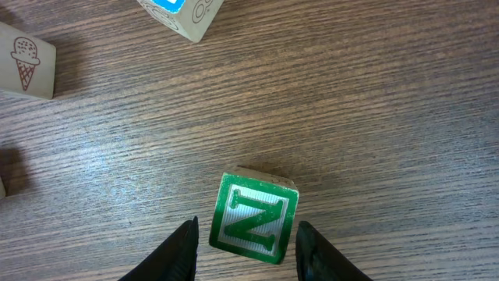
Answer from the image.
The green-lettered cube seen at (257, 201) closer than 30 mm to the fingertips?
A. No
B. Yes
B. Yes
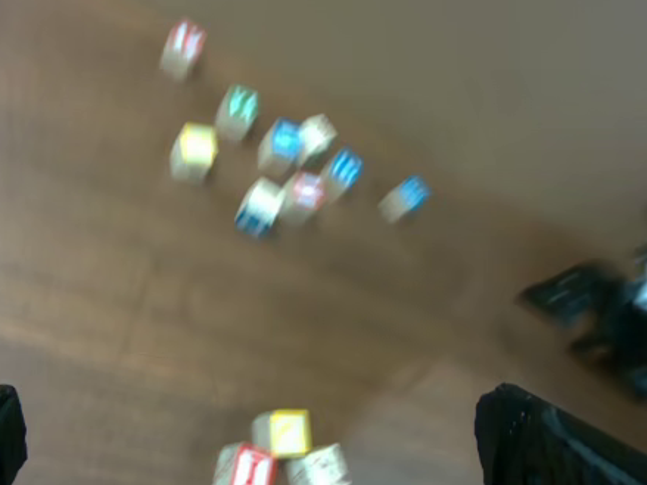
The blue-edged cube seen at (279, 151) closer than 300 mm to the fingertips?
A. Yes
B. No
B. No
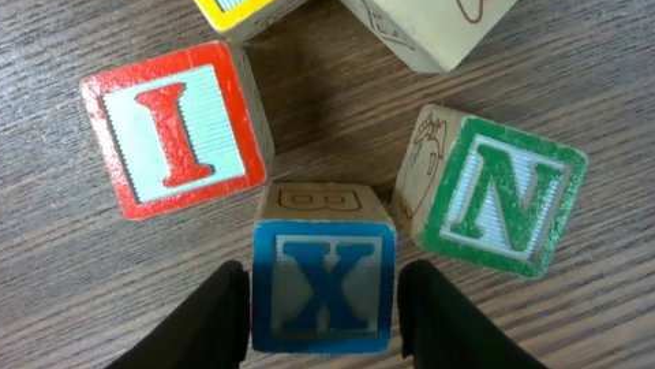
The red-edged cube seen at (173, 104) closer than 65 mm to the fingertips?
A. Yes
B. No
A. Yes
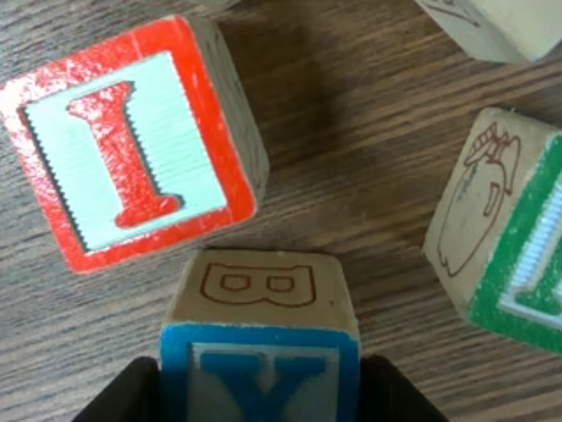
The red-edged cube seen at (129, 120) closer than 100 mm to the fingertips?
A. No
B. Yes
B. Yes
